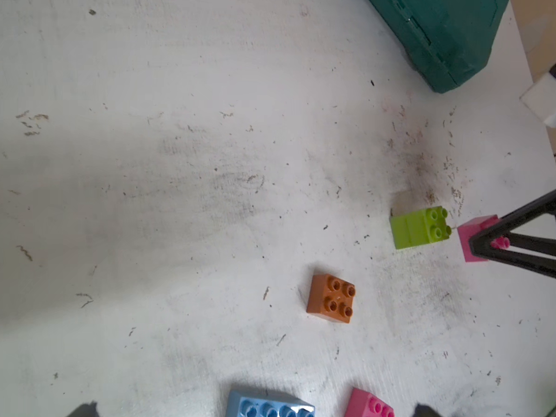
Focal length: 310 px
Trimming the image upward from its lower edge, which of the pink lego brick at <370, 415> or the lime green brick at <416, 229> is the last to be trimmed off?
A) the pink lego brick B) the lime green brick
B
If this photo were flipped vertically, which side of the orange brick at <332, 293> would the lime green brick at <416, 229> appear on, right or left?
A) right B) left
A
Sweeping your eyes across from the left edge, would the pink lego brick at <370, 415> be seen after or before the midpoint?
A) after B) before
A
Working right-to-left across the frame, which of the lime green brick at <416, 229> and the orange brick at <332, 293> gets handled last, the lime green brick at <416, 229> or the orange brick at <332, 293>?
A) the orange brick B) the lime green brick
A
